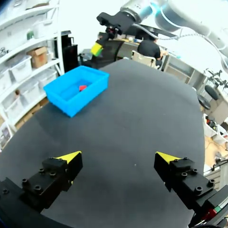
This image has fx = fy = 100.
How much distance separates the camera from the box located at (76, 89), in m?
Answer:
0.417
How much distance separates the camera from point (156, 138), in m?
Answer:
0.299
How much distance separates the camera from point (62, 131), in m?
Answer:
0.277
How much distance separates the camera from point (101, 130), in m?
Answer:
0.299
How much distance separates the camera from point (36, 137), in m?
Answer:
0.246
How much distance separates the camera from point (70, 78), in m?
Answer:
0.413
